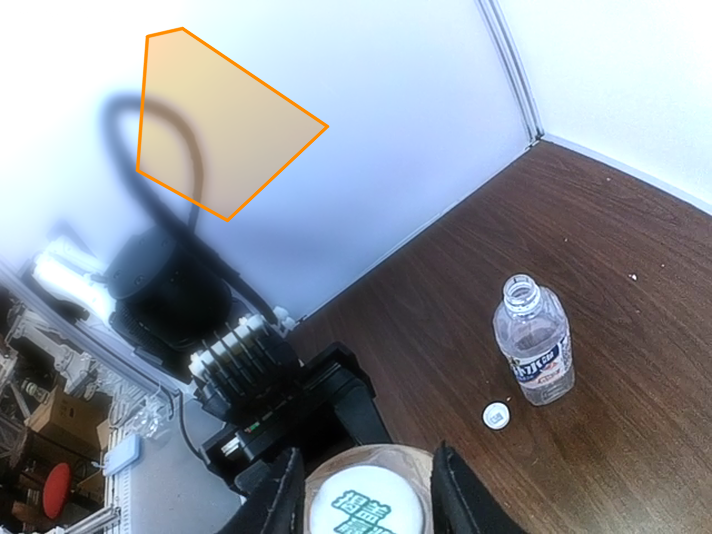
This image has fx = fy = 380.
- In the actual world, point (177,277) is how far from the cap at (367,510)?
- 161 mm
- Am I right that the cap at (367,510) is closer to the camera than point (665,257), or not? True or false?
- true
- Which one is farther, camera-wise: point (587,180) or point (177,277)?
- point (587,180)
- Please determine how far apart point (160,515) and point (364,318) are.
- 551 mm
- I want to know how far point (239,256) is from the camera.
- 649 mm
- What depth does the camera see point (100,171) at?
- 486 mm
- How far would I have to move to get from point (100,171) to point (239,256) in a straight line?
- 287 mm
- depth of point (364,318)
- 629 mm
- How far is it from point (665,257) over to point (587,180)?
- 212 mm
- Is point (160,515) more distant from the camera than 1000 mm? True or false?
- false
